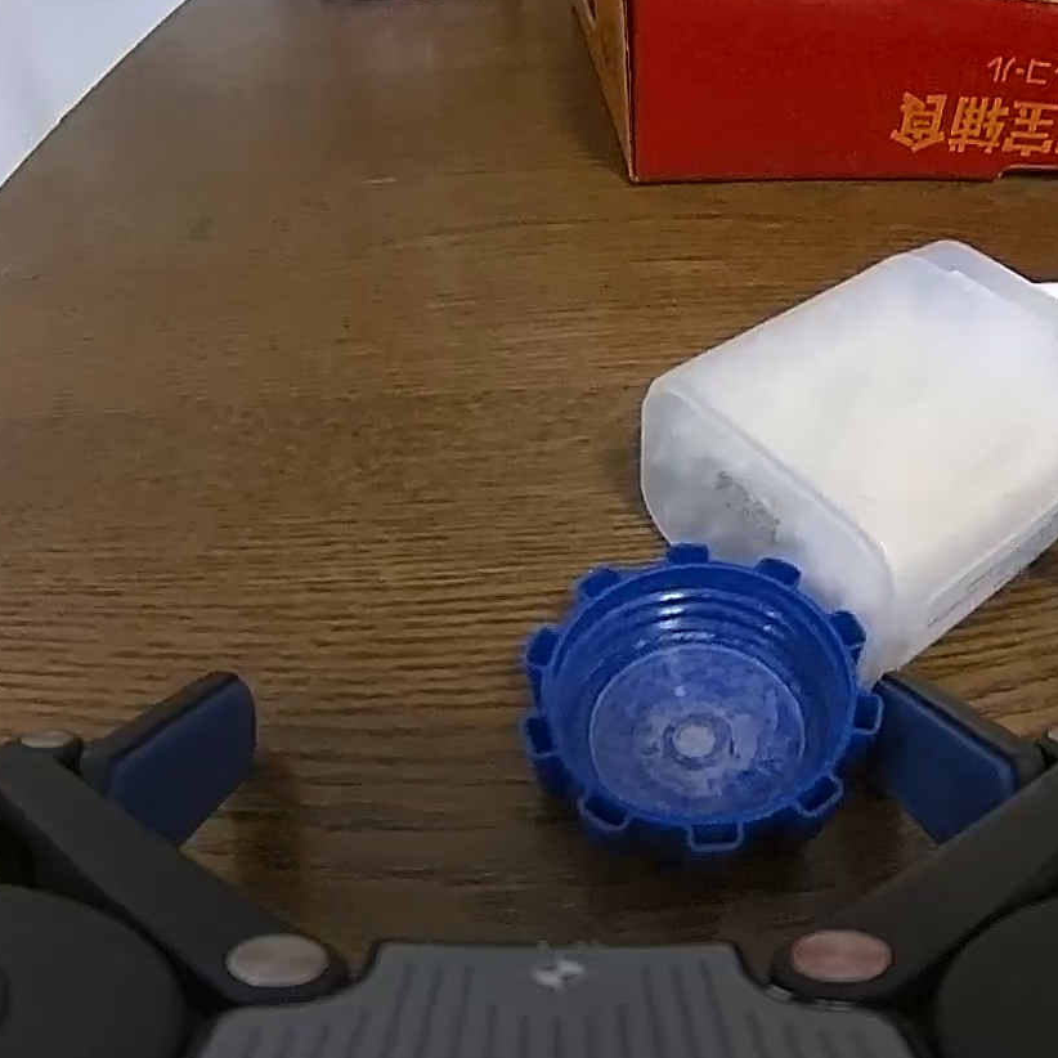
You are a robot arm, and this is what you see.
Once the photo is flipped top to bottom, which side of the frame holds the blue ribbed bottle cap seen at column 699, row 713, right or left? Right.
Which direction, left or right, would you tug the frosted plastic container seen at column 914, row 429 to get it nearer the middle of the image? Left.
If the image were rotated 180 degrees, which side would the cardboard box seen at column 763, row 28 be on, right or left? Left.
Where would you grab the cardboard box seen at column 763, row 28, its right or left side, to pull it in toward the middle of the image? Left.
